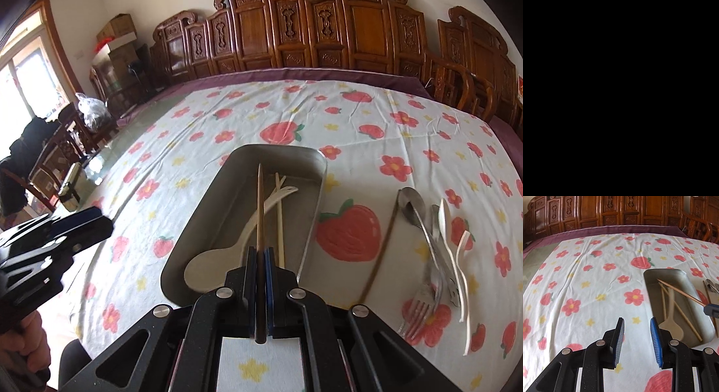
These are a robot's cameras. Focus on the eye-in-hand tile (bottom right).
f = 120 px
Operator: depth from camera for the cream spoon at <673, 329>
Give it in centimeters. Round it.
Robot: 21 centimeters or so.
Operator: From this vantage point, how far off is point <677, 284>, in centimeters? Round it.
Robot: Its depth is about 31 centimeters.
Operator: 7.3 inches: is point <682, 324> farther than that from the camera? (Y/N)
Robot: Y
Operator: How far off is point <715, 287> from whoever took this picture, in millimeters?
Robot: Roughly 301 millimeters from the viewpoint.
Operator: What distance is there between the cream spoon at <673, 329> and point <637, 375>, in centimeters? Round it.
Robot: It's about 12 centimeters.
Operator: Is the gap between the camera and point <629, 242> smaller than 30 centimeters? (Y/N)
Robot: N
